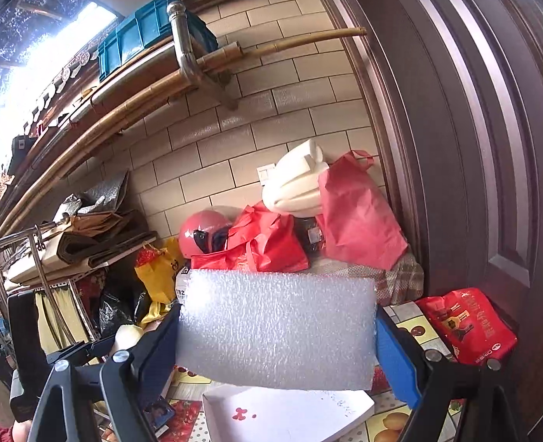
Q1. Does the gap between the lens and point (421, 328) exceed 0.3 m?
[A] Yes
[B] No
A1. A

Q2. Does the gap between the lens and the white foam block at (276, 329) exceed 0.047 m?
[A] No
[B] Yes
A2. B

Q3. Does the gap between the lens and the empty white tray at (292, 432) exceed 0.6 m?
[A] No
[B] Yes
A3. A

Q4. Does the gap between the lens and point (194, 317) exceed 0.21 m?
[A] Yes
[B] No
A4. B

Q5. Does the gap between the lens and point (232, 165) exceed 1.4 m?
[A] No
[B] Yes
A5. A

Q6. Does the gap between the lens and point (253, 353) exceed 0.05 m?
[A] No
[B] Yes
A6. B

